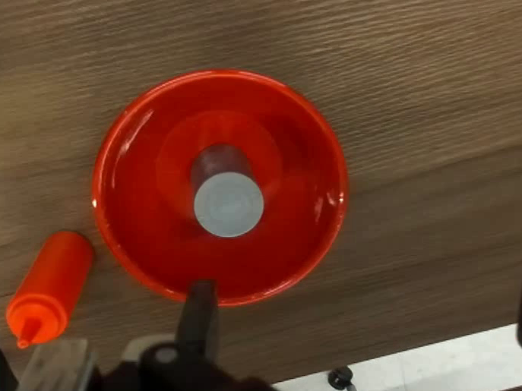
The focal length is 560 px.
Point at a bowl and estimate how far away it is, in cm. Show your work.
Position in the image: (212, 110)
Edges: (94, 170), (346, 202)
Size in the image = √((346 − 94)² + (202 − 170)²) = 254 px
Real size ≈ 15.4 cm
Depth = focal length × real size ÷ size in the image = 560 × 15.4 ÷ 254 = 34.0 cm
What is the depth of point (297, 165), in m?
0.384
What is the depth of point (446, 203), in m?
0.430
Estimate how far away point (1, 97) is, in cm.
36.0
